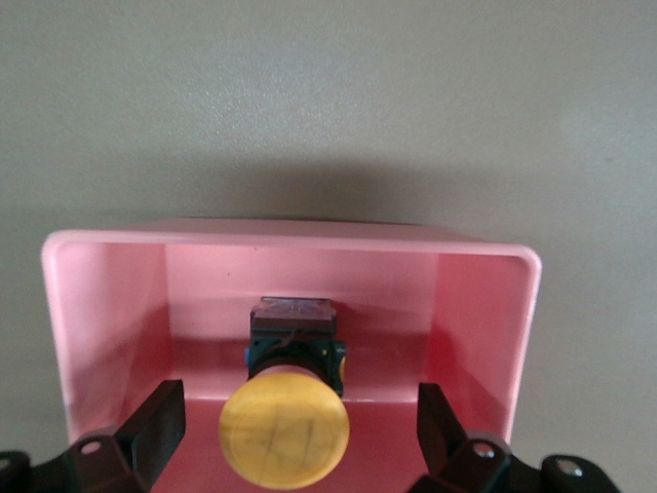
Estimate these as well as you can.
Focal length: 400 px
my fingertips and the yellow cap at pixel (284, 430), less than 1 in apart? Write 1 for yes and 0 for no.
0

